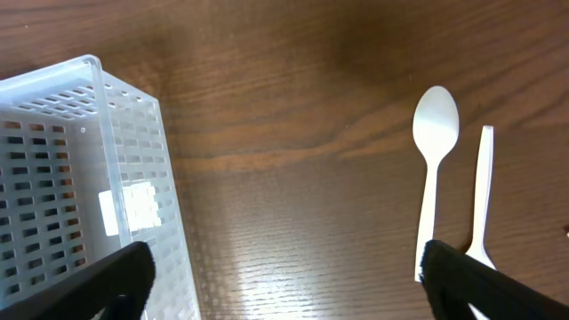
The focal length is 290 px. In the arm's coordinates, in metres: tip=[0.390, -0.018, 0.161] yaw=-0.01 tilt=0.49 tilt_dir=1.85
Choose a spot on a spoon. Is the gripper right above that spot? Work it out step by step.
Spoon: pixel (436, 120)
Where the gripper would land: (310, 205)
Offset right in the picture ≈ 0.107 m
Offset up in the picture ≈ 0.075 m
Picture right, in the arm's axes = (cos(yaw), sin(yaw)) = (cos(-0.01), sin(-0.01)) = (1.000, -0.010)
Picture up, in the arm's axes = (-sin(yaw), cos(yaw)) = (0.010, 1.000)
Move = offset right × picture right + offset up × picture up = 0.107 × (1.000, -0.010) + 0.075 × (0.010, 1.000) = (0.108, 0.074) m
New position = tip + move = (0.390, -0.018) + (0.108, 0.074) = (0.498, 0.056) m
Length of the move = √(0.108² + 0.074²) = 0.131 m
Lined up (within 0.02 m)? 0.131 ≥ 0.02, so no
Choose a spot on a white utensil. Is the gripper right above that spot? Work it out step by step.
White utensil: pixel (483, 186)
Where the gripper would land: (310, 205)
Offset right in the picture ≈ 0.145 m
Offset up in the picture ≈ 0.019 m
Picture right, in the arm's axes = (cos(yaw), sin(yaw)) = (cos(-0.01), sin(-0.01)) = (1.000, -0.010)
Picture up, in the arm's axes = (-sin(yaw), cos(yaw)) = (0.010, 1.000)
Move = offset right × picture right + offset up × picture up = 0.145 × (1.000, -0.010) + 0.019 × (0.010, 1.000) = (0.145, 0.018) m
New position = tip + move = (0.390, -0.018) + (0.145, 0.018) = (0.535, 0.000) m
Length of the move = √(0.145² + 0.018²) = 0.146 m
Lined up (within 0.02 m)? 0.146 ≥ 0.02, so no
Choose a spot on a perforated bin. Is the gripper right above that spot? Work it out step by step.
Perforated bin: pixel (90, 200)
Where the gripper would land: (310, 205)
Offset right in the picture ≈ -0.226 m
Offset up in the picture ≈ -0.001 m
Picture right, in the arm's axes = (cos(yaw), sin(yaw)) = (cos(-0.01), sin(-0.01)) = (1.000, -0.010)
Picture up, in the arm's axes = (-sin(yaw), cos(yaw)) = (0.010, 1.000)
Move = offset right × picture right + offset up × picture up = -0.226 × (1.000, -0.010) + (-0.001) × (0.010, 1.000) = (-0.226, 0.001) m
New position = tip + move = (0.390, -0.018) + (-0.226, 0.001) = (0.164, -0.017) m
Length of the move = √((-0.226)² + 0.001²) = 0.226 m
Lined up (within 0.02 m)? 0.226 ≥ 0.02, so no
